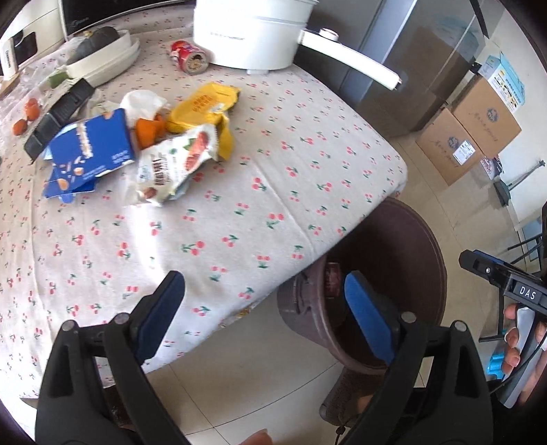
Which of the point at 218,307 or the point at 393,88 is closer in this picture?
the point at 218,307

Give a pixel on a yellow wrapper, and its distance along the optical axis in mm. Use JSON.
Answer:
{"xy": [203, 105], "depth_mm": 235}

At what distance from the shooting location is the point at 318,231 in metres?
0.20

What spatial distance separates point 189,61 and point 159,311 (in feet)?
1.20

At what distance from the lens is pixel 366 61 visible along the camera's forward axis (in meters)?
0.28

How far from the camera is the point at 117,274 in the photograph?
154mm

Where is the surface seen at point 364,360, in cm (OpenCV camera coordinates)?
(13.6, 20.3, 24.4)

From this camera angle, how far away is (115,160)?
0.16 m

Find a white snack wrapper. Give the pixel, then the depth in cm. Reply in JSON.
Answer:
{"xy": [176, 160], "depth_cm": 18.7}

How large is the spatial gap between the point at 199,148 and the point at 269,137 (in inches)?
3.89

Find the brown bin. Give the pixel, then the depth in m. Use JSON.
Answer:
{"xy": [422, 261], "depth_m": 0.315}

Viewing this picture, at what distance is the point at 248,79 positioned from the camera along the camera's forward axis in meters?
0.31

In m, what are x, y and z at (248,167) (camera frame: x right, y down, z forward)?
(-0.026, -0.059, 0.220)

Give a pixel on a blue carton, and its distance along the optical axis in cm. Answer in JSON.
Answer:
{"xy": [93, 146], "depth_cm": 13.9}

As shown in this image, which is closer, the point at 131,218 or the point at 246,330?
the point at 131,218

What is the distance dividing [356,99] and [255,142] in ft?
1.20

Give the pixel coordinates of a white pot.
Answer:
(252,29)

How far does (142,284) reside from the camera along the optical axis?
0.15 metres

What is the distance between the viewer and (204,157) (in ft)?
0.58

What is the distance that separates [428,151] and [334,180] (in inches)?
41.97

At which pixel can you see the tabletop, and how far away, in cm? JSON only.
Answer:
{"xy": [238, 213], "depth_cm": 19.2}

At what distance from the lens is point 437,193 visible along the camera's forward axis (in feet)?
2.64

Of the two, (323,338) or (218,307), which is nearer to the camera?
(218,307)
